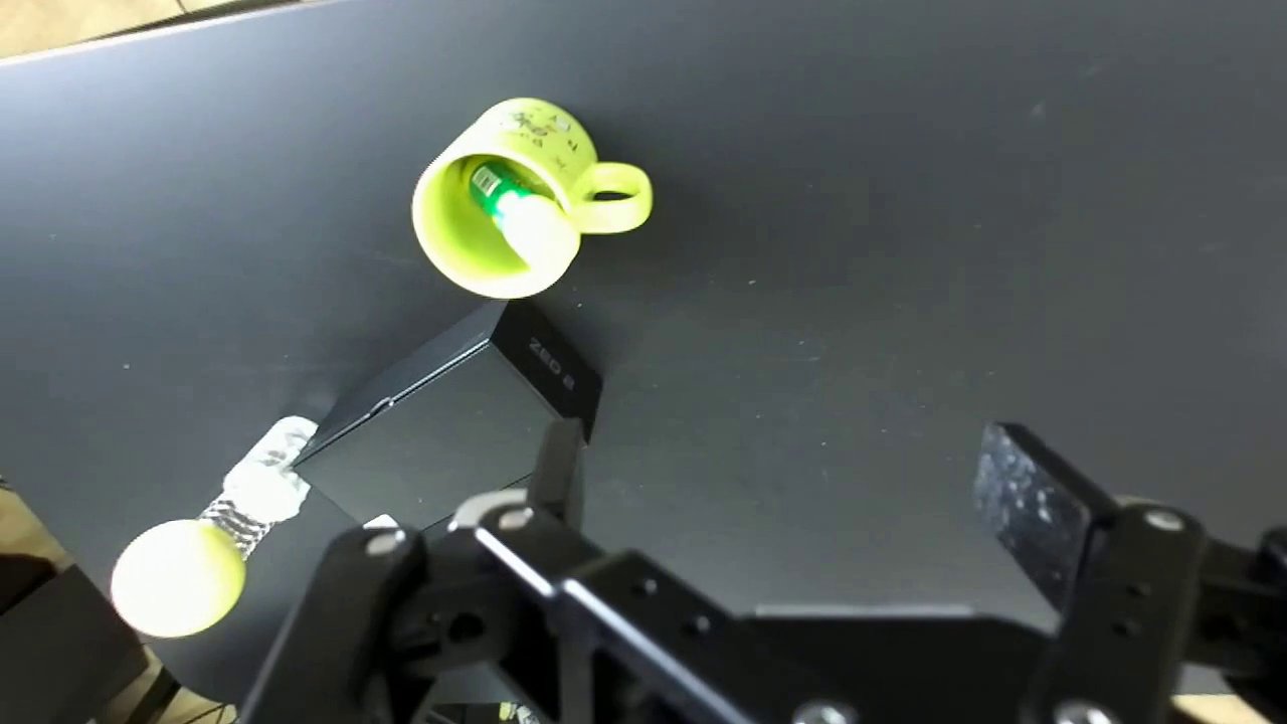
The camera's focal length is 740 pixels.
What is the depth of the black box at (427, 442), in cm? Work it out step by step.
Actual span ≈ 20.7 cm
Endpoints: (334, 502), (572, 349)
Span in the image = √((572 - 334)² + (502 - 349)²) = 283 px
Depth = focal length × actual span / span in the image = 740 × 20.7 / 283 = 54.1 cm
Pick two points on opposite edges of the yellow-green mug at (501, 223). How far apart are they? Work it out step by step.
Actual span ≈ 11.6 cm
Endpoints: (446, 275), (591, 141)
Span in the image = √((591 - 446)² + (275 - 141)²) = 197 px
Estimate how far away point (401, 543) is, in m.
0.106
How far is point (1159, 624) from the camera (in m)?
0.086
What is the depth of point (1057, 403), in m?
0.530
